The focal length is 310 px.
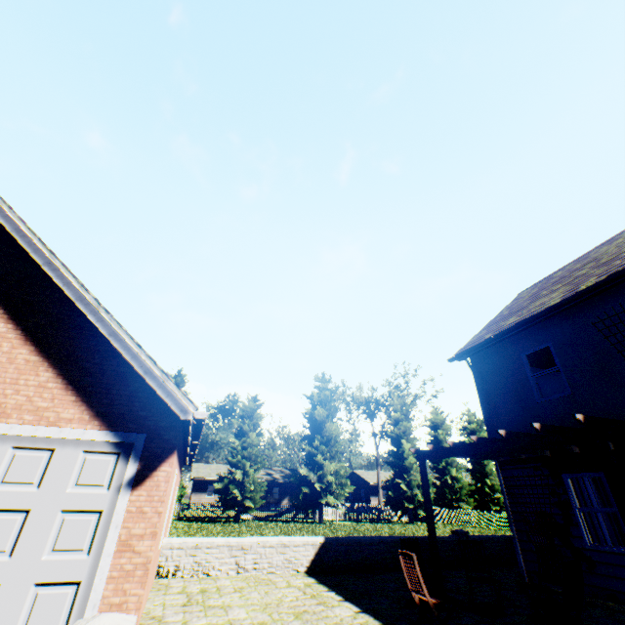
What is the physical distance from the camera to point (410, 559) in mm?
5172

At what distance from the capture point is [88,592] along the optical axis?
4836 mm

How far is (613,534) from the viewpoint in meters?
7.47

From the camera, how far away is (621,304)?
790 centimetres

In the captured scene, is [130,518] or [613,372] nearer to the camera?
[130,518]

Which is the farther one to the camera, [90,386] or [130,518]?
[90,386]

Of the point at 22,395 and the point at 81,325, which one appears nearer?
the point at 22,395

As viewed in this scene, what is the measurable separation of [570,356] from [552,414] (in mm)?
1730

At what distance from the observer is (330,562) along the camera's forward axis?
9398 mm

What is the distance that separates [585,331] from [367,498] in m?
54.4

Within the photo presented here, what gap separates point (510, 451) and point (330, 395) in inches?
1012

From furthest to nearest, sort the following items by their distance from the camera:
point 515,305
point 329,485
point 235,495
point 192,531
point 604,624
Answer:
point 329,485, point 235,495, point 192,531, point 515,305, point 604,624

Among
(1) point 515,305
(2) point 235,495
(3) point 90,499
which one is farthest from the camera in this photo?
(2) point 235,495

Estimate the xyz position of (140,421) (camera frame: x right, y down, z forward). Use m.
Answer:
(-3.36, 2.12, 6.09)

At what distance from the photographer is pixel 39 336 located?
20.4 feet

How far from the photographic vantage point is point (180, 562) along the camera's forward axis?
8281 millimetres

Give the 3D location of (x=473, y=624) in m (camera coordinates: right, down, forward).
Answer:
(2.85, 5.54, 5.55)

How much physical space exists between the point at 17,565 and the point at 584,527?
1175 centimetres

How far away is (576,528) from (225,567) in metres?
9.20

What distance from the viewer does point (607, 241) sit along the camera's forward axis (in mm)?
12711

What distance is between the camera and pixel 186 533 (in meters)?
17.2

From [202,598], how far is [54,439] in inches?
177

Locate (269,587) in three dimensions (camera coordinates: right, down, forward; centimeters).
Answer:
(-104, 657, 747)
